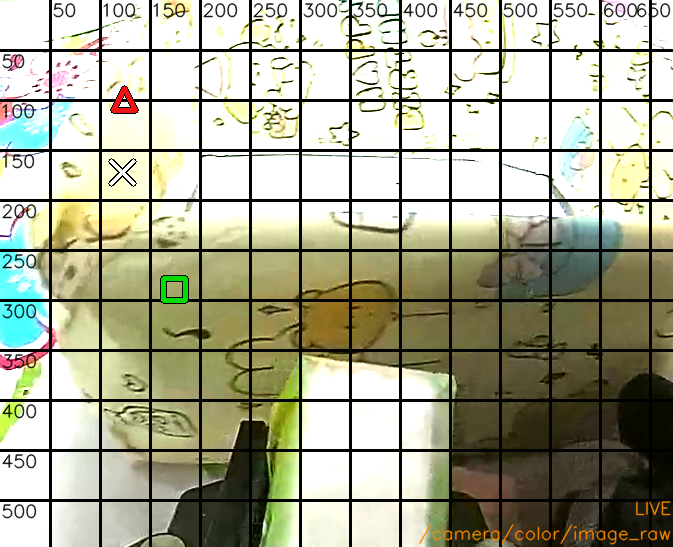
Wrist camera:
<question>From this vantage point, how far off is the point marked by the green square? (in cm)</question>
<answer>9.8 cm</answer>
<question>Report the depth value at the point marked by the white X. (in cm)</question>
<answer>13.8 cm</answer>
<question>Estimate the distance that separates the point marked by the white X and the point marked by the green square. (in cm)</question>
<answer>5.5 cm</answer>
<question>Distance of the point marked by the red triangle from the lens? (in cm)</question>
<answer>14.6 cm</answer>
